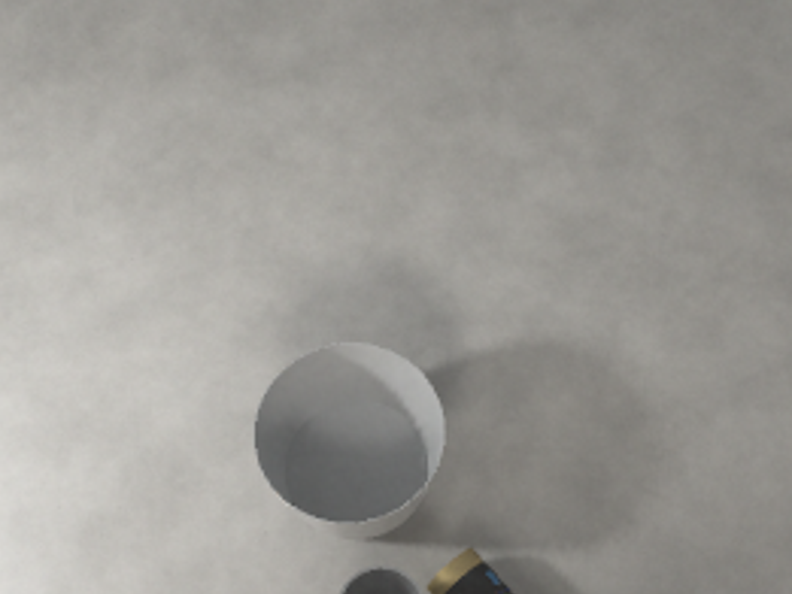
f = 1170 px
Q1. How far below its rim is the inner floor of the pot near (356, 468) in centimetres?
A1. About 9.6 cm

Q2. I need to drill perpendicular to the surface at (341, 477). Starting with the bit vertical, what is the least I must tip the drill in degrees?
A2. About 0 degrees

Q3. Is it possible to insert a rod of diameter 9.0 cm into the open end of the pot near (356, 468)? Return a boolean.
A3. True

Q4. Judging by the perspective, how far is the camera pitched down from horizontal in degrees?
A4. About 64 degrees

